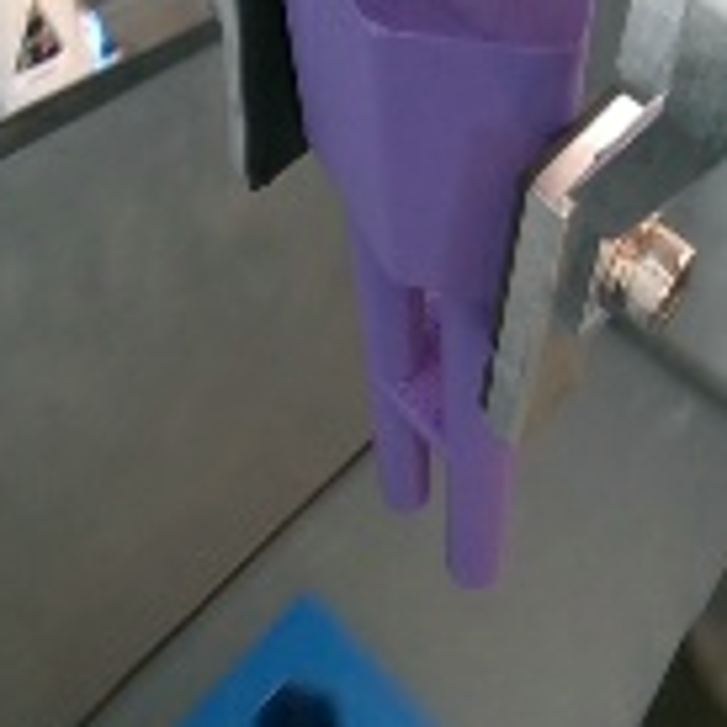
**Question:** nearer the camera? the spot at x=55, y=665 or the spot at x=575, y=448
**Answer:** The spot at x=55, y=665

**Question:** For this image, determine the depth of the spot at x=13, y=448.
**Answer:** 0.407m

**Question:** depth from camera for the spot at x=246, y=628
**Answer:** 0.464m

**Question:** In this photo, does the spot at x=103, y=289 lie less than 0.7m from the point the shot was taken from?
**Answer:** Yes

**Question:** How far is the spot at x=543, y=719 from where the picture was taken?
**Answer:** 0.449m

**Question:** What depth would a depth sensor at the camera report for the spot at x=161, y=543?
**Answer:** 0.450m

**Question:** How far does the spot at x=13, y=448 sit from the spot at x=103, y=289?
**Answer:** 0.079m

